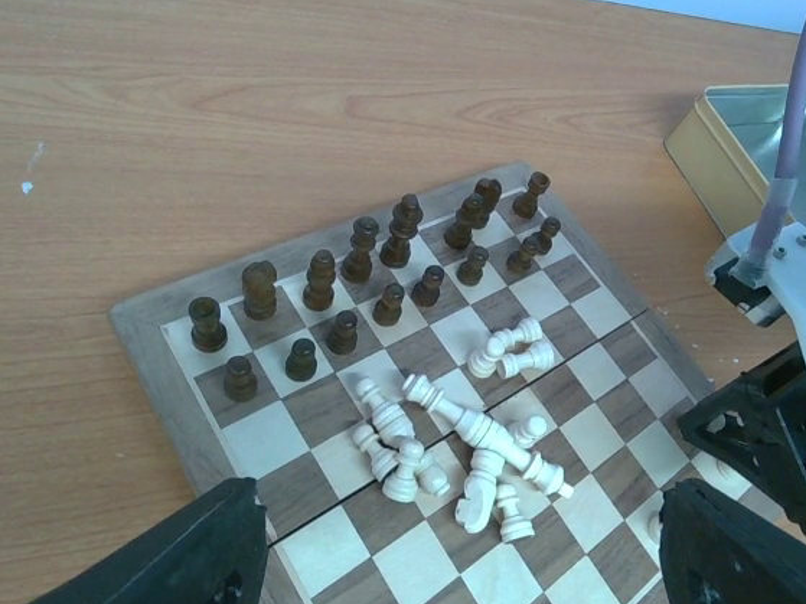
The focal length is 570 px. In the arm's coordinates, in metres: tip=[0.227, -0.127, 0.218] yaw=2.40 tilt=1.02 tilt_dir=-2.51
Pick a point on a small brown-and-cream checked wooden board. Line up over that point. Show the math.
Small brown-and-cream checked wooden board: at (369, 574)
Where the gripper would land: (338, 601)
Error right in the picture: about 0.013 m
Error up in the picture: about 0.011 m
Picture right, in the arm's axes = (cos(yaw), sin(yaw)) = (cos(2.40), sin(2.40)) = (-0.737, 0.675)
Picture up, in the arm's axes = (-sin(yaw), cos(yaw)) = (-0.675, -0.737)
Move = error right * picture right + error up * picture up = 0.013 * (-0.737, 0.675) + 0.011 * (-0.675, -0.737) = (-0.017, 0.001) m
Target = tip + move = (0.227, -0.127) + (-0.017, 0.001) = (0.210, -0.126) m
Distance to move = sqrt((-0.017)^2 + 0.001^2) = 0.017 m
Lined up before moving (within 0.02 m)? 0.017 < 0.02, so yes
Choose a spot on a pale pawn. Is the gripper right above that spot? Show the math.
Pale pawn: at (537, 358)
Where the gripper would land: (338, 601)
Error right in the picture: about 0.096 m
Error up in the picture: about 0.125 m
Picture right, in the arm's axes = (cos(yaw), sin(yaw)) = (cos(2.40), sin(2.40)) = (-0.737, 0.675)
Picture up, in the arm's axes = (-sin(yaw), cos(yaw)) = (-0.675, -0.737)
Move = error right * picture right + error up * picture up = 0.096 * (-0.737, 0.675) + 0.125 * (-0.675, -0.737) = (-0.155, -0.027) m
Target = tip + move = (0.227, -0.127) + (-0.155, -0.027) = (0.072, -0.154) m
Distance to move = sqrt((-0.155)^2 + (-0.027)^2) = 0.157 m
Lined up (within 0.02 m)? 0.157 >= 0.02, so no
